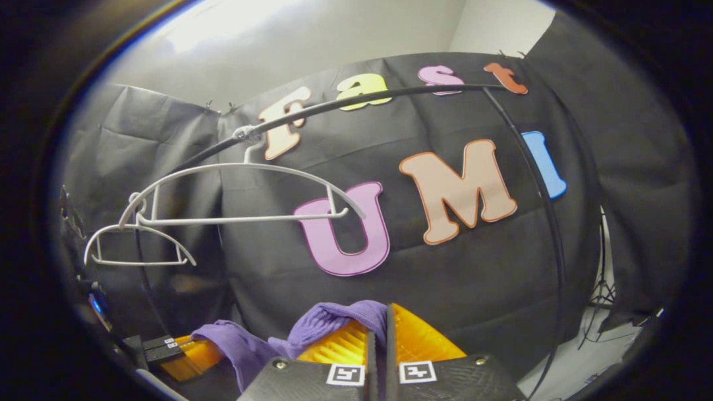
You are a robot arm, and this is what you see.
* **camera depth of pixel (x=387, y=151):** 64 centimetres
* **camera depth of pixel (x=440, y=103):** 67 centimetres
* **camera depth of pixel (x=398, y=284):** 54 centimetres
